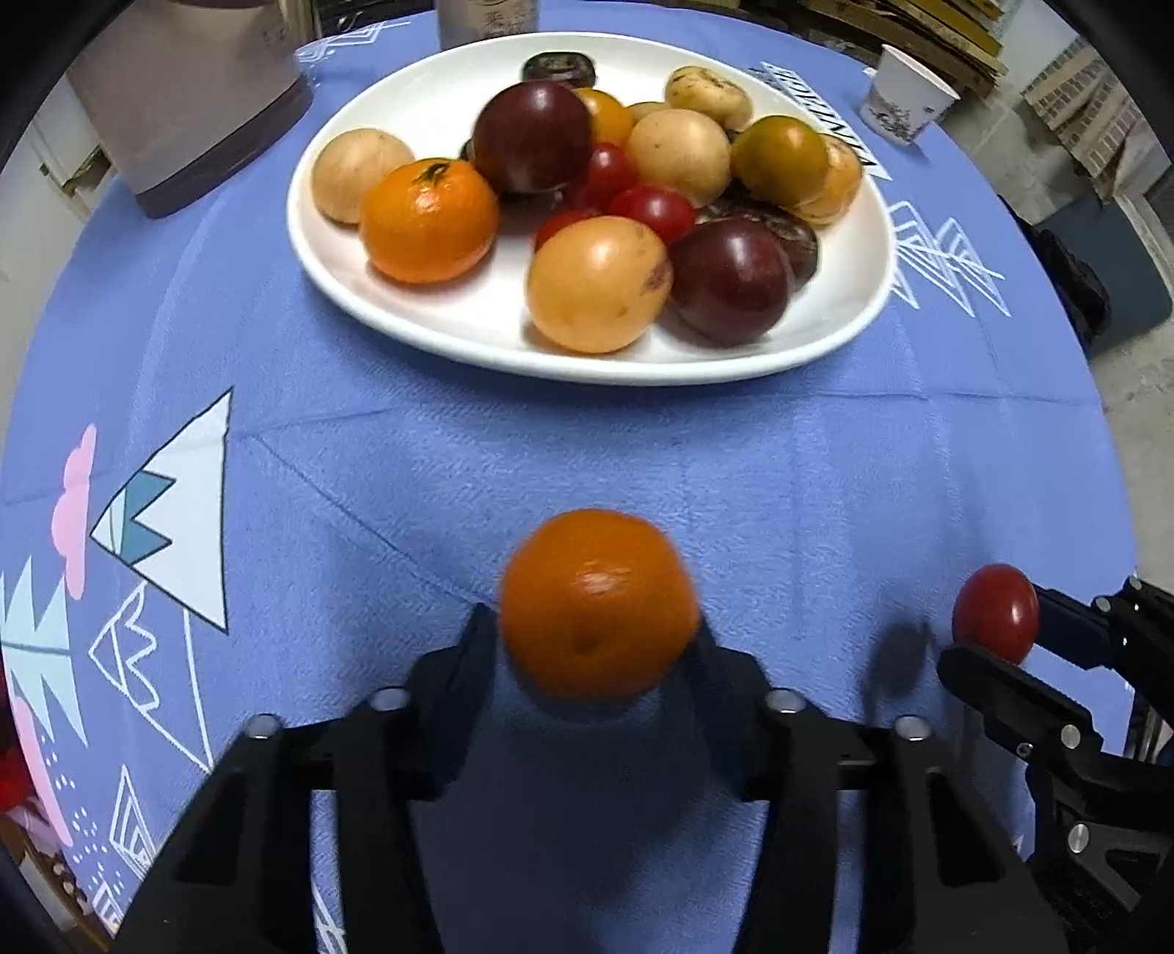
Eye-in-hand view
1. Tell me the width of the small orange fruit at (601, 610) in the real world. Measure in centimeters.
Roughly 4.5 cm.
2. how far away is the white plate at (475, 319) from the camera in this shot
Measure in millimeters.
Roughly 134 mm.
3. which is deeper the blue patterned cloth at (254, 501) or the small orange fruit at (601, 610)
The blue patterned cloth.
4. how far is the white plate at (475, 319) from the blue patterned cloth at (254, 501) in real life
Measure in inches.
Roughly 3.9 in.
